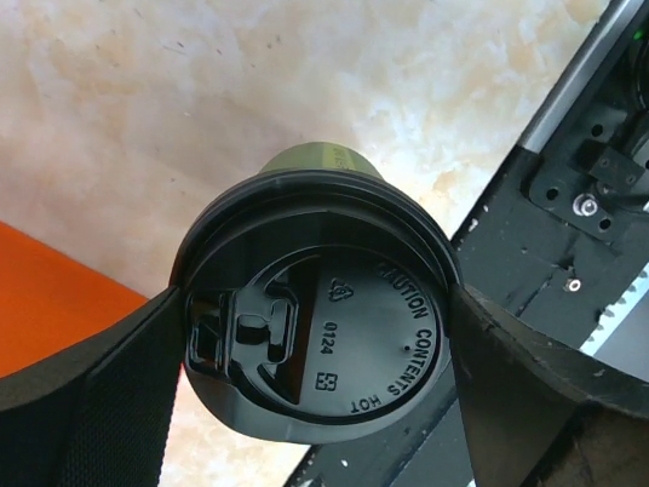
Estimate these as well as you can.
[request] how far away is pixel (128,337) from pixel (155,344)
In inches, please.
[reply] 0.5 inches.
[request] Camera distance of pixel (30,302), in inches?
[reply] 9.6 inches.
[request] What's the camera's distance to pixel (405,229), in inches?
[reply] 5.3 inches.
